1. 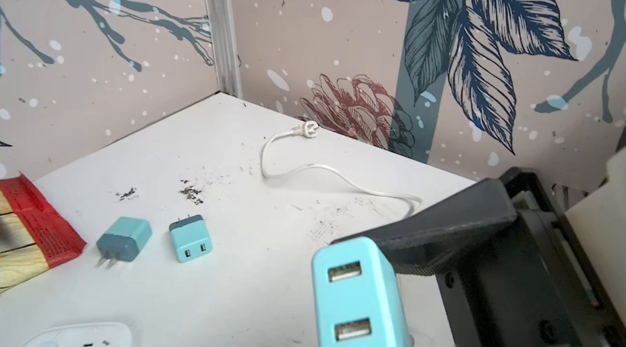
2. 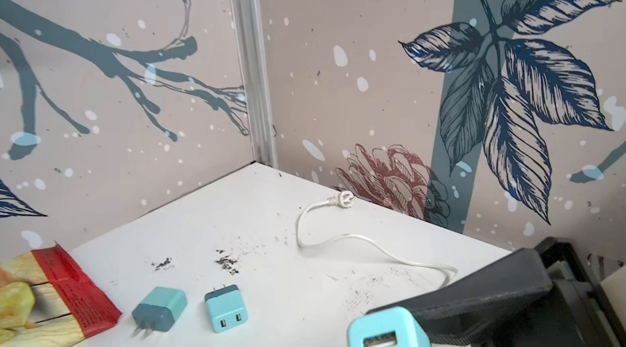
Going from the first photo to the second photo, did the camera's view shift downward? No
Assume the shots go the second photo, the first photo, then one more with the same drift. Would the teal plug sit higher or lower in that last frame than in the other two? Higher
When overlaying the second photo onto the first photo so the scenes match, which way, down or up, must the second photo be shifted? Up
